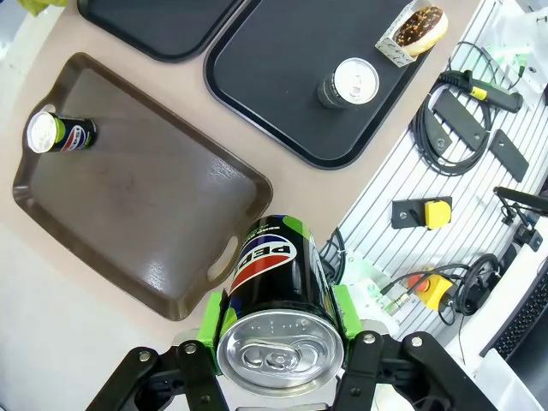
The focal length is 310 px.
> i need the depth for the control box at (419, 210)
~25 inches
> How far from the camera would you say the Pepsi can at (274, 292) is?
~5 inches
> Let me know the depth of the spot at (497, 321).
~26 inches
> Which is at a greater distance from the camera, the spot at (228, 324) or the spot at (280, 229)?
the spot at (280, 229)
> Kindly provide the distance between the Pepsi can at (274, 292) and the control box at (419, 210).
~23 inches
